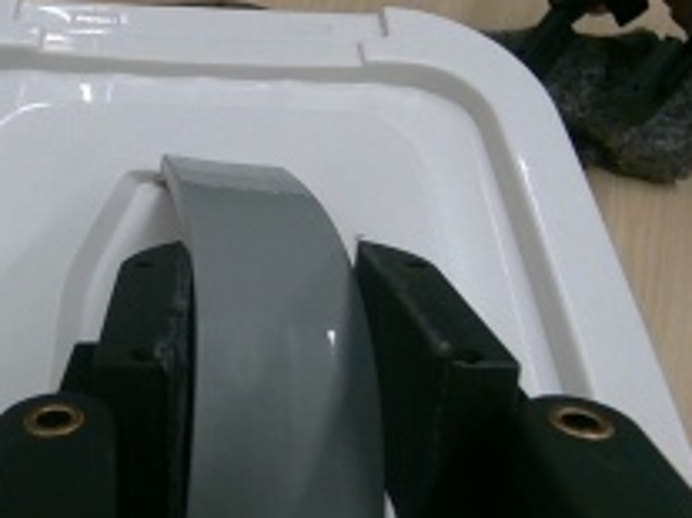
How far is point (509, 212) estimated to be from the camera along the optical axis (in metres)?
0.17

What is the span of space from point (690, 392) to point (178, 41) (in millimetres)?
298

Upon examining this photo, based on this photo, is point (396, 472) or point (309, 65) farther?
point (309, 65)

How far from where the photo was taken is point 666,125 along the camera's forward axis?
0.43 meters

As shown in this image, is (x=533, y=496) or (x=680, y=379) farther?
(x=680, y=379)

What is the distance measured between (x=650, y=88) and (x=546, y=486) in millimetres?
331

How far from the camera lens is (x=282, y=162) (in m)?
0.17

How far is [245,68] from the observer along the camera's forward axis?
17.3 centimetres

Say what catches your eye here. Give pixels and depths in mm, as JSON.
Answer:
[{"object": "grey handle", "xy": [259, 269], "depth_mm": 91}]

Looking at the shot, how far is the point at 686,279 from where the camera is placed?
1.348 ft

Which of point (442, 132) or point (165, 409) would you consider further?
point (442, 132)

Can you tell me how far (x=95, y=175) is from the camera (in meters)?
0.16

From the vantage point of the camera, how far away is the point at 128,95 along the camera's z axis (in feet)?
0.55

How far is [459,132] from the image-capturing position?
17.9 centimetres

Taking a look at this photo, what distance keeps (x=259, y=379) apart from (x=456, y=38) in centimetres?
13.3

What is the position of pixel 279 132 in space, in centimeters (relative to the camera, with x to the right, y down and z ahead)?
(-1.6, -3.0, 16.9)

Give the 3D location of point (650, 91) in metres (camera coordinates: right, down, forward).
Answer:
(0.136, -0.077, 0.361)
